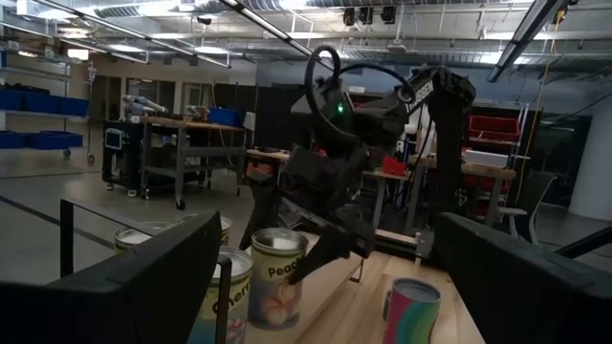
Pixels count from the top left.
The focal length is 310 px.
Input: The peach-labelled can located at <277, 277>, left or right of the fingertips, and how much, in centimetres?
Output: 4.4 centimetres to the left
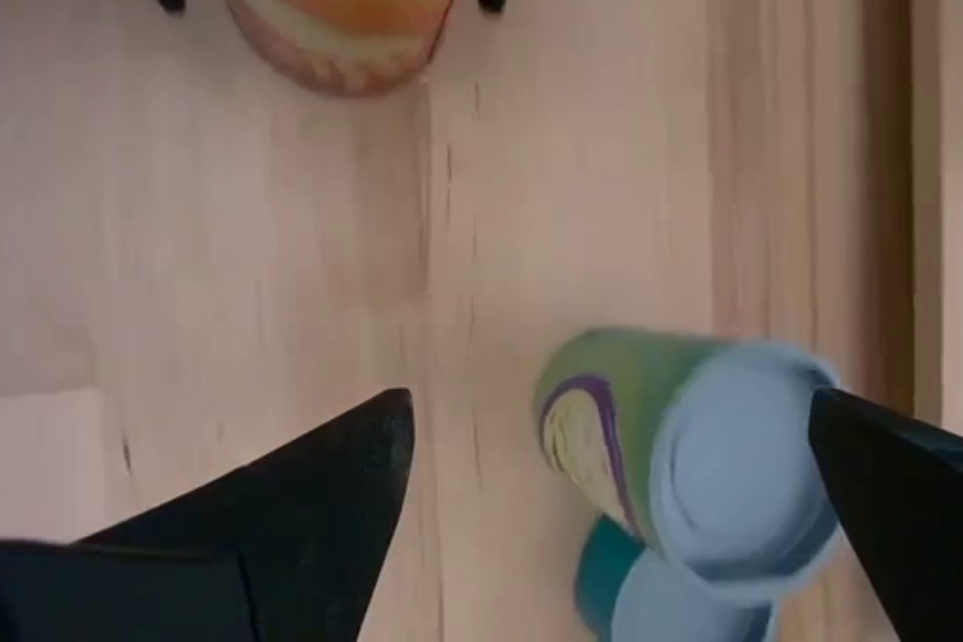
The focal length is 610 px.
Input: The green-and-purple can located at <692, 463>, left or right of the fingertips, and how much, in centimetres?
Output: 2.2 centimetres to the right
